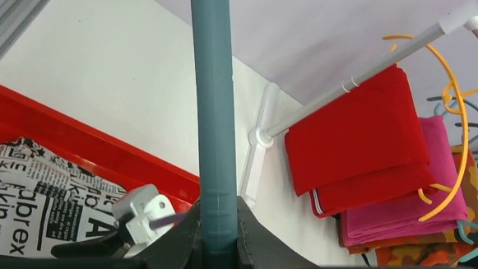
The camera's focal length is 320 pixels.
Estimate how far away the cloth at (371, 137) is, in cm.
67.3
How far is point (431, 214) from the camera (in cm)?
54.2
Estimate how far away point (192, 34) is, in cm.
78.7
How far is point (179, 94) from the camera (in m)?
0.701
